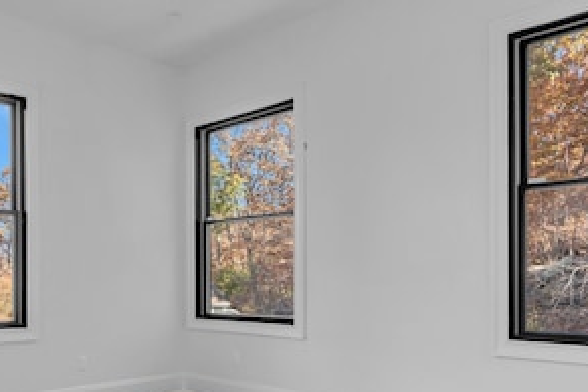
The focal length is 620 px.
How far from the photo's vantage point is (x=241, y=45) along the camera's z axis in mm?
5224

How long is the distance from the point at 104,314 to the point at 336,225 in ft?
6.36

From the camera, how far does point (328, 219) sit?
4531 millimetres

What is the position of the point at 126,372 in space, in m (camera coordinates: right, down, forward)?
(-1.38, 1.45, 4.83)

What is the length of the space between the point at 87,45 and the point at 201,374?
287cm

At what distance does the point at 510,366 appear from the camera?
368cm

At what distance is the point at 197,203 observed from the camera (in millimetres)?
5436

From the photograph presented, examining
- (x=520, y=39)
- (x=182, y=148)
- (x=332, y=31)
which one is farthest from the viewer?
(x=182, y=148)

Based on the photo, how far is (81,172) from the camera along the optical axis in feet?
15.5

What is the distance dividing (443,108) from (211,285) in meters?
2.37

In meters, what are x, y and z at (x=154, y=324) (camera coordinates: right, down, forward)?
(-1.20, 1.10, 5.13)

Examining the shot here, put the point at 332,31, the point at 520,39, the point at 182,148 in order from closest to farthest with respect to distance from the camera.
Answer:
the point at 520,39 → the point at 332,31 → the point at 182,148

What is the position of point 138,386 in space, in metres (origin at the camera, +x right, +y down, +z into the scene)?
(-1.29, 1.59, 4.88)

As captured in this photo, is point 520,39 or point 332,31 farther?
point 332,31

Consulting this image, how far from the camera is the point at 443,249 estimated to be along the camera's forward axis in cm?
399

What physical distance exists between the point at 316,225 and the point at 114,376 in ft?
6.61

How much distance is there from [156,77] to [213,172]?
96 centimetres

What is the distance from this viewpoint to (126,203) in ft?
16.5

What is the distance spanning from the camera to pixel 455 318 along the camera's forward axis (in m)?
3.89

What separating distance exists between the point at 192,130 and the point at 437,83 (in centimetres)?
219

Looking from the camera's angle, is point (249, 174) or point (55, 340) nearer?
point (55, 340)

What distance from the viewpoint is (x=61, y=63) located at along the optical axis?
4.69 meters
